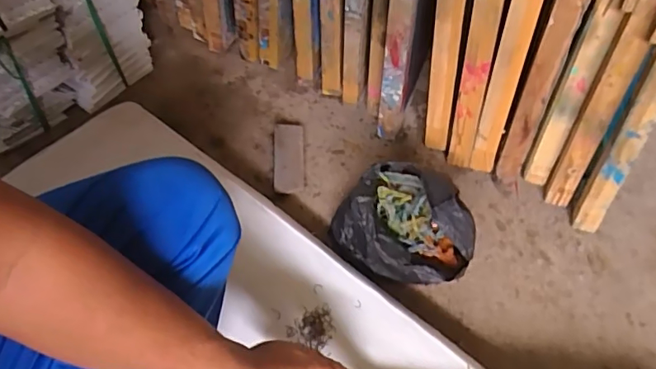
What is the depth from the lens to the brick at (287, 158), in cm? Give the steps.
Opposite edges: (289, 122), (289, 194)
True size across the line of sight ≈ 12.6 cm
Apparent size = 194 − 122 = 72 px
Focal length ≈ 500 px
Depth = focal length × true size / apparent size = 500 × 12.6 / 72 = 87.5 cm
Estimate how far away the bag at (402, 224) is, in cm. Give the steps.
Opposite edges: (328, 230), (476, 230)
True size across the line of sight ≈ 21.5 cm
Apparent size = 476 − 328 = 148 px
Depth = focal length × true size / apparent size = 500 × 21.5 / 148 = 72.6 cm
